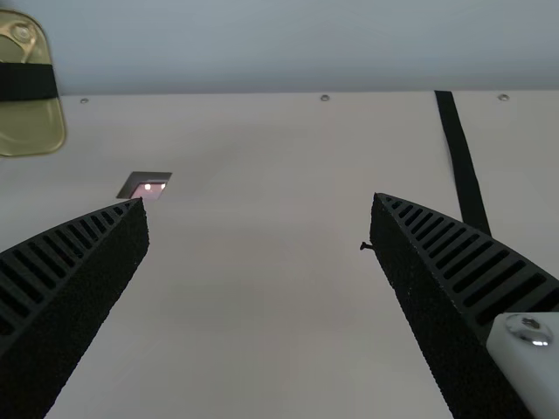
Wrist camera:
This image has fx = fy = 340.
### Could you estimate how far the surface at (446, 244) is from the camera? Report lengths in mm.
about 89 mm

### what is distance of the surface at (478, 40) to the camera
Report lengths in mm.
about 511 mm

### Find the difference in distance from the camera, the surface at (450, 44) versus the surface at (444, 333). Report lengths in mm.
about 445 mm

### Range to the surface at (438, 40)? Report lengths in mm.
about 520 mm

### At what distance from the camera does the surface at (424, 383) appear? Report lengths in mm.
about 269 mm

### please estimate depth for the surface at (211, 152)
Report lengths in mm.
about 490 mm

### Measure how far the surface at (438, 40) and the surface at (211, 152) are from each other. Report lengths in mm.
about 384 mm

